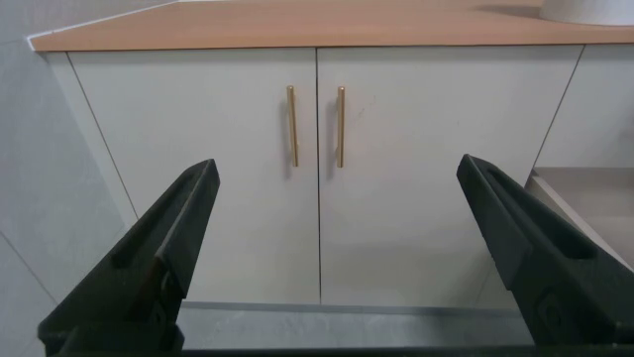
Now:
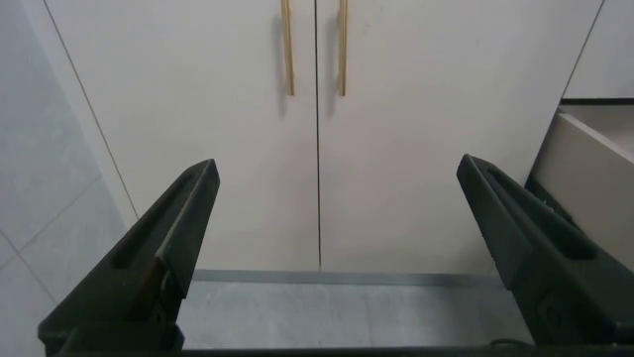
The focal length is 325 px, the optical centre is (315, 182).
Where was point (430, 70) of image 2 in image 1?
[418, 144]
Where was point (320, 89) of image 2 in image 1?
[321, 158]
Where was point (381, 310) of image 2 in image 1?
[377, 338]
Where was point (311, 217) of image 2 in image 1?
[312, 259]
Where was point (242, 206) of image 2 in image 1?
[250, 250]
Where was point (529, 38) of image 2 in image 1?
[504, 119]
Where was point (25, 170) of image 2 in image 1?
[62, 232]
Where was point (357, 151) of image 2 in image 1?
[353, 206]
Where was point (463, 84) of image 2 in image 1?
[447, 155]
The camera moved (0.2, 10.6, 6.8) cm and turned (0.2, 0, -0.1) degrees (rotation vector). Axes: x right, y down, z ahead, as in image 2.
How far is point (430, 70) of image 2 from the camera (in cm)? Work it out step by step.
Same point in image 1: (418, 144)
Lens distortion: small
Corrected for the turn = (418, 144) rotated by (-0.2, 0, 0.1) degrees = (418, 145)
Shift in y = 145 - 70 = 75 px
Pixels from centre = 145 - 182 = -37 px
Depth = (focal length × move down - pixels from centre × move ahead) / shift = (325 × 10.6 - (-37) × 6.8) / 75 = (3445 - (-251.6)) / 75 = 3696.6 / 75 = 49.3 cm
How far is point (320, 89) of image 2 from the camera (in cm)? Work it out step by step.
Same point in image 1: (321, 158)
Lens distortion: small
Corrected for the turn = (321, 158) rotated by (-0.2, 0, 0.1) degrees = (321, 159)
Shift in y = 159 - 89 = 70 px
Pixels from centre = 159 - 182 = -23 px
Depth = (focal length × move down - pixels from centre × move ahead) / shift = (325 × 10.6 - (-23) × 6.8) / 70 = (3445 - (-156.4)) / 70 = 3601.4 / 70 = 51.4 cm
